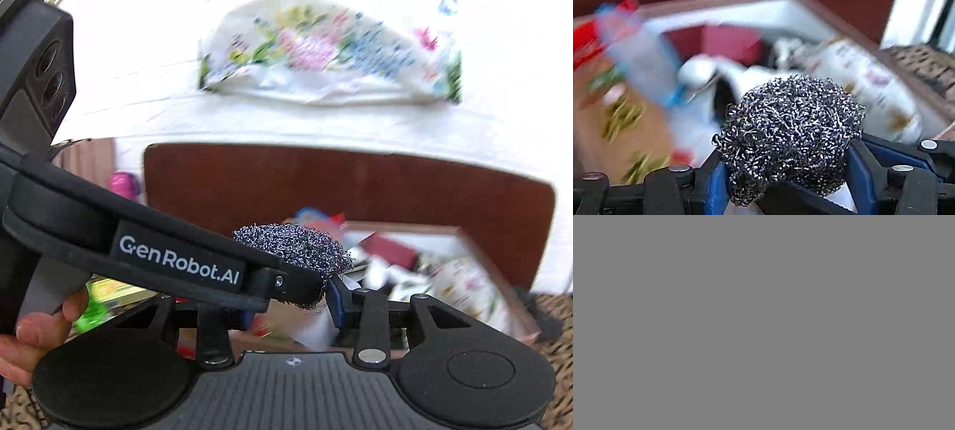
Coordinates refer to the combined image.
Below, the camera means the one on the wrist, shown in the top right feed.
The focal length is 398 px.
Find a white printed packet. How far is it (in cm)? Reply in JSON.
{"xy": [871, 83], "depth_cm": 32.9}
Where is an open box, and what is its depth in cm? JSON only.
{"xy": [799, 4], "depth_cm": 48.0}
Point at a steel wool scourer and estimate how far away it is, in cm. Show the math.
Pixel: (791, 129)
Endpoints: (715, 145), (861, 129)
Size in pixels = √((861 − 715)² + (145 − 129)²) = 147 px
Physical size ≈ 5.3 cm
Depth = focal length × physical size ÷ size in pixels = 398 × 5.3 ÷ 147 = 14.3 cm
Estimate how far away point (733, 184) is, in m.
0.126
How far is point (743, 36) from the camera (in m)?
0.389
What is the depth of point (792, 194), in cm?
12.2
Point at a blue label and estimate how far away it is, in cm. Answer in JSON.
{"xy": [643, 52], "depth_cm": 31.0}
